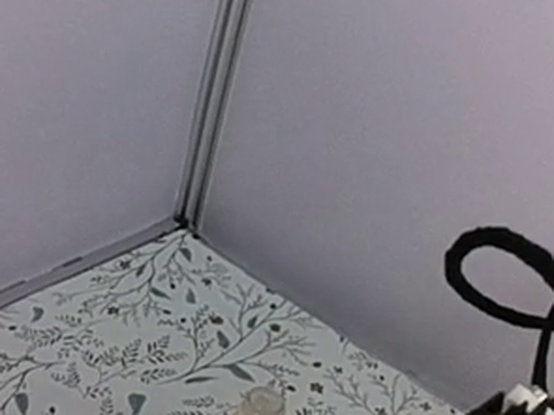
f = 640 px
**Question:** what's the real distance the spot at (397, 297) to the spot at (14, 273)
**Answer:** 19.2 inches

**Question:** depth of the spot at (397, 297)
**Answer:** 32.5 inches

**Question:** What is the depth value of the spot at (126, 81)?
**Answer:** 29.5 inches

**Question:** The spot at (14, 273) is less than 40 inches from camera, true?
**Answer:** yes

